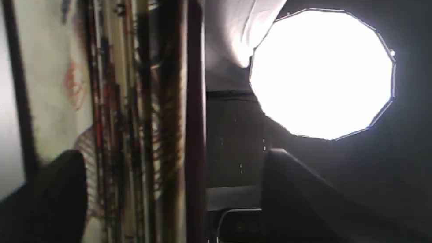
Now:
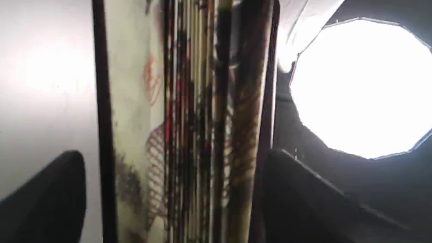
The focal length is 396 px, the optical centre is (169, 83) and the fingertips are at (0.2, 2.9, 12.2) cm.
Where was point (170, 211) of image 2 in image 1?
[106, 212]
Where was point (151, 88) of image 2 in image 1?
[75, 93]
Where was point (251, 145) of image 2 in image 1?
[178, 137]
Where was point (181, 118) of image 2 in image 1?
[110, 120]
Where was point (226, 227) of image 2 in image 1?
[161, 218]
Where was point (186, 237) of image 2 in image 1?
[124, 234]
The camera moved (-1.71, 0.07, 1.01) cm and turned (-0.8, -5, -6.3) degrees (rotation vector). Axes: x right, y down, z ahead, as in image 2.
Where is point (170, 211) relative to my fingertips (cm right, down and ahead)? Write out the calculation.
In image 1: (106, 212)
Lens distortion: small
With the camera's turn undone = (106, 212) rotated by (0.8, 5, 6.3) degrees = (128, 199)
Disparity in x = 128 - 170 = -42 px
Pixels from centre = 128 - 169 = -41 px
Depth = (focal length * move right - pixels from centre * move ahead) / disparity = (396 * (-1.71) - (-41) * 1.01) / (-42) = (-677.16 - (-41.41)) / (-42) = -635.75 / (-42) = 15.1 cm
Right of the camera = (x - centre x) * depth / focal length = (170 - 169) * 15.1 / 396 = 0.0 cm
Down from the camera = (y - centre y) * depth / focal length = (211 - 83) * 15.1 / 396 = 4.9 cm
From the fingertips = (right, down, depth) - fingertips = (0.0, 4.9, 15.1) - (0.2, 2.9, 12.2) = (-0.2, 2.0, 2.9) cm
Would the fingertips close on that exact spot? no
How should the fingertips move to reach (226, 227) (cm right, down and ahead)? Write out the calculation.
In image 1: (161, 218)
Lens distortion: small
With the camera's turn undone = (161, 218) rotated by (0.8, 5, 6.3) degrees = (181, 212)
Disparity in x = 181 - 226 = -45 px
Pixels from centre = 181 - 169 = 12 px
Depth = (focal length * move right - pixels from centre * move ahead) / disparity = (396 * (-1.71) - 12 * 1.01) / (-45) = (-677.16 - 12.12) / (-45) = -689.28 / (-45) = 15.3 cm
Right of the camera = (x - centre x) * depth / focal length = (226 - 169) * 15.3 / 396 = 2.2 cm
Down from the camera = (y - centre y) * depth / focal length = (227 - 83) * 15.3 / 396 = 5.6 cm
From the fingertips = (right, down, depth) - fingertips = (2.2, 5.6, 15.3) - (0.2, 2.9, 12.2) = (2.0, 2.7, 3.1) cm
Would the fingertips close on that exact spot? no
